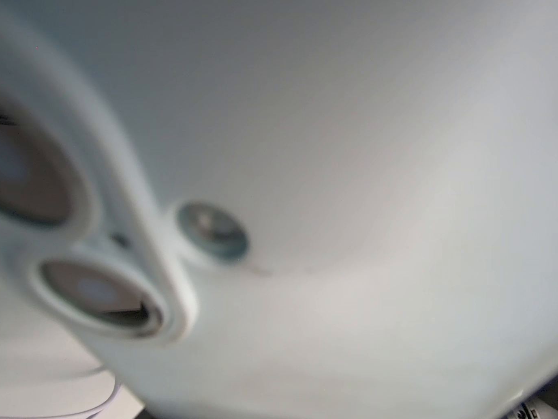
> What is the depth value of the spot at pixel (324, 132)? Round it. Say it as you would aloud.
Four centimetres.
> How much distance lies between the spot at pixel (153, 75) and the spot at pixel (538, 390), point to point? Round it. Say it as you would aloud.
Twenty-one centimetres.
> what is distance between the spot at pixel (2, 285) and the spot at pixel (133, 216)
Round it. Say it as you would aloud.
Thirty-four centimetres.
